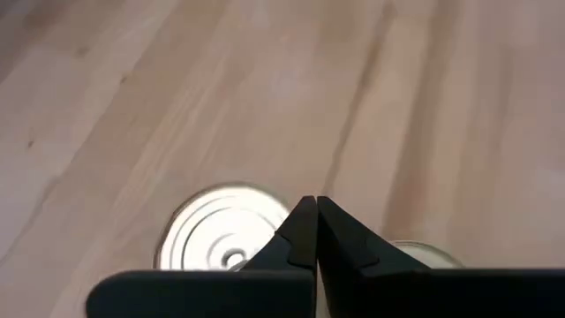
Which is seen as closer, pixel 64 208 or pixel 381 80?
pixel 64 208

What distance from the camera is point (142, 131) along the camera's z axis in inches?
8.94

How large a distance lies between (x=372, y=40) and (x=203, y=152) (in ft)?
0.61

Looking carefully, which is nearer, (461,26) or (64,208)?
(64,208)

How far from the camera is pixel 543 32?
0.28 metres

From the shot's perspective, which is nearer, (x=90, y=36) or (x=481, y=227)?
(x=481, y=227)

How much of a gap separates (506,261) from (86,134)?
332 mm

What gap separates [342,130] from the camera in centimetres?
23.6

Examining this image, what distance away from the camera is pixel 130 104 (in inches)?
9.23

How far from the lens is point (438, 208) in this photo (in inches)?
8.55

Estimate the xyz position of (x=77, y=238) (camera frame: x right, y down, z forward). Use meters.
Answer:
(-0.145, 0.054, 0.198)

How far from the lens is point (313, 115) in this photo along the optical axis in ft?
0.78

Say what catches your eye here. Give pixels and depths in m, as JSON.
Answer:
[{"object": "tin lid", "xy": [224, 234], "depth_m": 0.204}]

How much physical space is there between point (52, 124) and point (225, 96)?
13.8 centimetres

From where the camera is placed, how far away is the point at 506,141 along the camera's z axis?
239 millimetres

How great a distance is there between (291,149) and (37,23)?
259 mm

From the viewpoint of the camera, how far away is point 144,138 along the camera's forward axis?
0.23 m

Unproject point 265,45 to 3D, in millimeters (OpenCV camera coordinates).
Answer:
(-18, -106, 261)
